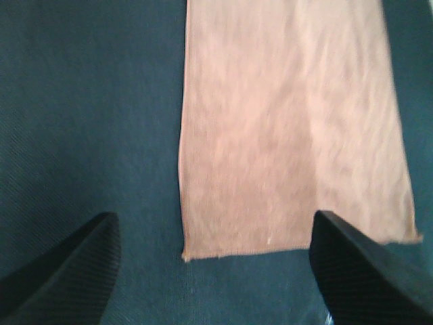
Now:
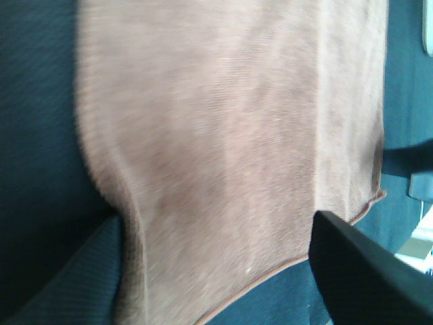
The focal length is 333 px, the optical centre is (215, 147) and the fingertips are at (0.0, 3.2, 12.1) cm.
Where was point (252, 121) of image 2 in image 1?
[265, 158]
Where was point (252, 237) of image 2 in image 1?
[270, 222]
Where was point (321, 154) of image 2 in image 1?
[324, 184]
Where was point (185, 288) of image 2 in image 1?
[226, 230]
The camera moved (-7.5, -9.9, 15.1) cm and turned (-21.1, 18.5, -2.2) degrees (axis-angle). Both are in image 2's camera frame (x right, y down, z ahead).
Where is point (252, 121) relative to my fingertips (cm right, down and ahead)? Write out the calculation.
Match in image 1: (265, 158)
Lens distortion: small
With the camera's turn undone = (265, 158) rotated by (21.1, -18.5, 2.2) degrees = (157, 30)
Parallax in x = 157 - 252 = -95 px
Pixels from centre = 157 - 215 = -58 px
Depth = (focal length * move right - pixels from centre * move ahead) / parallax = (333 * (-7.5) - (-58) * 15.1) / (-95) = (-2497.5 - (-875.8)) / (-95) = -1621.7 / (-95) = 17.1 cm
Right of the camera = (x - centre x) * depth / focal length = (252 - 215) * 17.1 / 333 = 1.9 cm
Down from the camera = (y - centre y) * depth / focal length = (121 - 147) * 17.1 / 333 = -1.3 cm
Offset = (right, down, depth) - fingertips = (1.9, -1.3, 17.1) - (0.0, 3.2, 12.1) = (1.9, -4.5, 5.0) cm
Between the fingers? no
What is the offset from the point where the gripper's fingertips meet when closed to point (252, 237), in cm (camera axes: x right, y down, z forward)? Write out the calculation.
Match in image 1: (270, 222)
Lens distortion: small
With the camera's turn undone = (270, 222) rotated by (21.1, -18.5, 2.2) degrees = (160, 97)
Parallax in y = 97 - 237 = -140 px
Pixels from centre = 97 - 147 = -50 px
Depth = (focal length * move down - pixels from centre * move ahead) / parallax = (333 * (-9.9) - (-50) * 15.1) / (-140) = (-3296.7 - (-755)) / (-140) = -2541.7 / (-140) = 18.2 cm
Right of the camera = (x - centre x) * depth / focal length = (252 - 215) * 18.2 / 333 = 2.0 cm
Down from the camera = (y - centre y) * depth / focal length = (237 - 147) * 18.2 / 333 = 4.9 cm
Offset = (right, down, depth) - fingertips = (2.0, 4.9, 18.2) - (0.0, 3.2, 12.1) = (2.0, 1.7, 6.1) cm
Between the fingers? no
